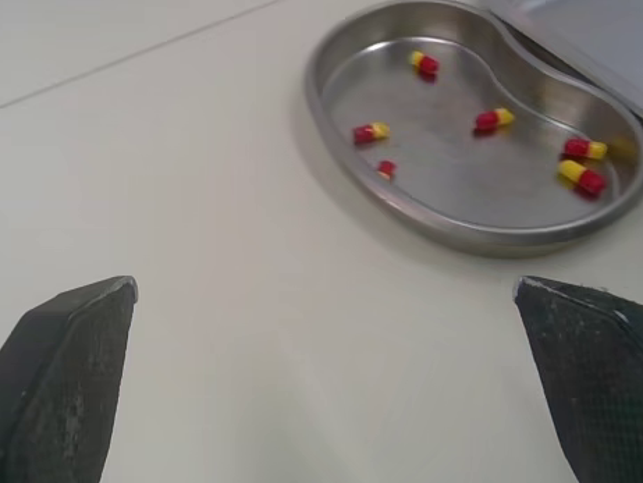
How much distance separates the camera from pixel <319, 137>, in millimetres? 272 mm.
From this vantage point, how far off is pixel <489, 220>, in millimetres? 238 mm.
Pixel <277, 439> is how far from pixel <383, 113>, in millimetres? 168 mm.
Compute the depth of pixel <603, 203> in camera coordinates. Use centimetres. 23.5 cm.
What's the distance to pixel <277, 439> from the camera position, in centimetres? 18.6 cm.
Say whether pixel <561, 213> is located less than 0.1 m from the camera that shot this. No.
